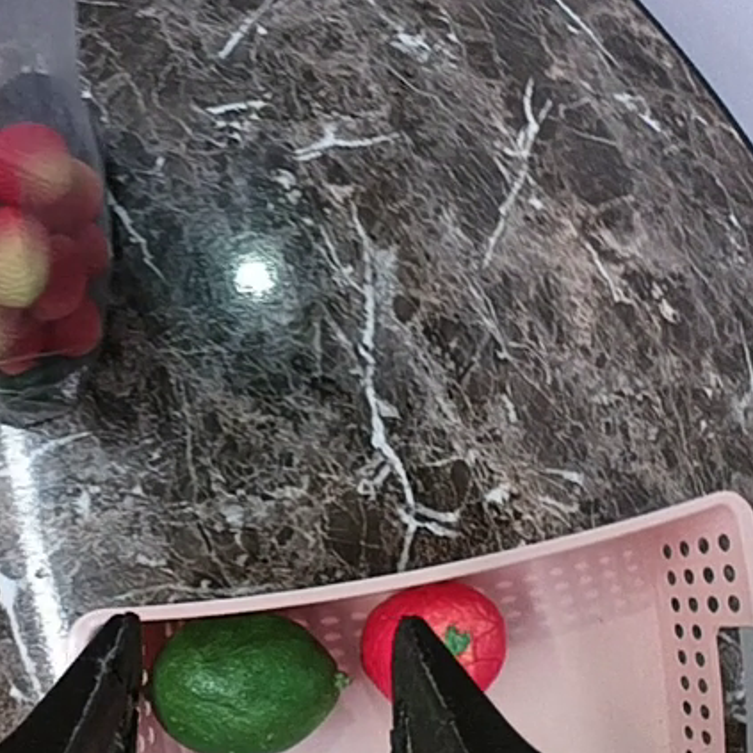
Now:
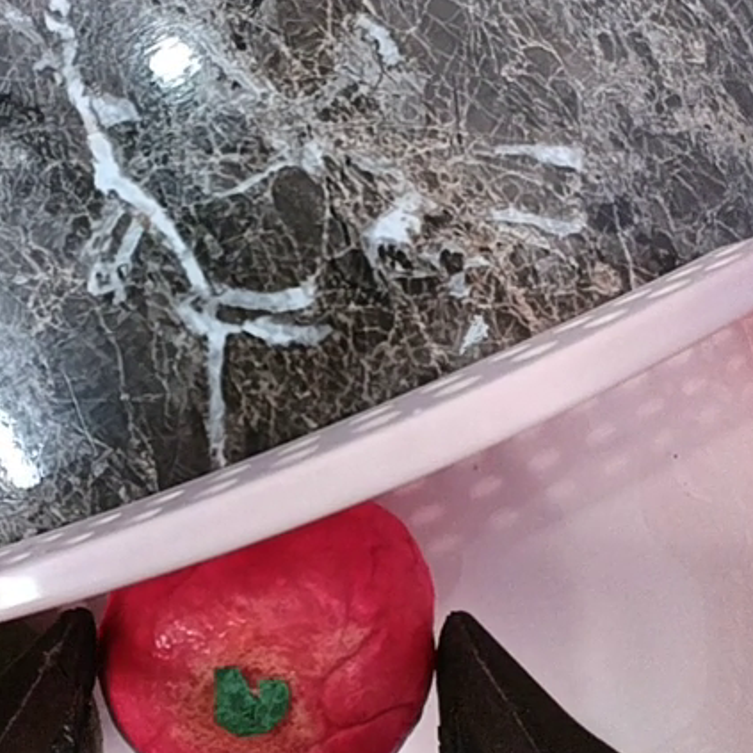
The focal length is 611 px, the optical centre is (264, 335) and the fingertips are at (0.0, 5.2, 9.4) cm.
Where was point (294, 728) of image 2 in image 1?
[466, 655]
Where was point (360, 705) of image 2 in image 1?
[487, 653]
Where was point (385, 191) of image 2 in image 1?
[496, 479]
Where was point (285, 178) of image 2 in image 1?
[457, 465]
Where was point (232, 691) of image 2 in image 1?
[451, 635]
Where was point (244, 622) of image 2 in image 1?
[457, 612]
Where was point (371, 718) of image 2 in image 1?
[490, 659]
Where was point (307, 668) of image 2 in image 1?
[474, 632]
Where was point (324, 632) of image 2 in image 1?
[481, 621]
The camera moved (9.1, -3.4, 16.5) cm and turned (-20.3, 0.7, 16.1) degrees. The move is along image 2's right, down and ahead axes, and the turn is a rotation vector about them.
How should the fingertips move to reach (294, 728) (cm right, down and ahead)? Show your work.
Same point in image 1: (466, 655)
Lens distortion: too large to triangulate
Depth by eye: about 7.5 cm
Right of the camera: about 0.4 cm
Down from the camera: about 5.6 cm
From the fingertips = (right, down, depth) - fingertips = (0.4, 5.6, 7.5) - (0.0, 5.2, 9.4) = (0.4, 0.4, -1.9) cm
Would closing now pinch that exact spot? yes
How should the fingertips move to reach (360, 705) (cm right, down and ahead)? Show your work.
Same point in image 1: (487, 653)
Lens distortion: too large to triangulate
Depth by eye: about 7.7 cm
Right of the camera: about 1.4 cm
Down from the camera: about 5.4 cm
From the fingertips = (right, down, depth) - fingertips = (1.4, 5.4, 7.7) - (0.0, 5.2, 9.4) = (1.4, 0.2, -1.7) cm
Would closing now pinch that exact spot? yes
